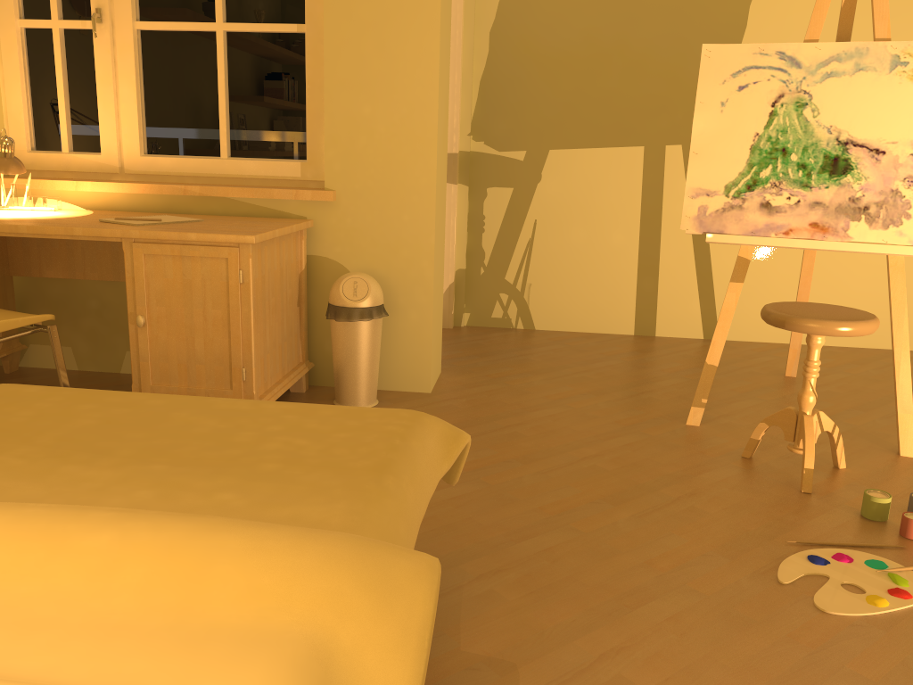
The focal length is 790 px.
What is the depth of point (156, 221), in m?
2.933
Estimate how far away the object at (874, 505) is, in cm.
232.5
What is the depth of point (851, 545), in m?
2.144
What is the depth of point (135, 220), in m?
2.868
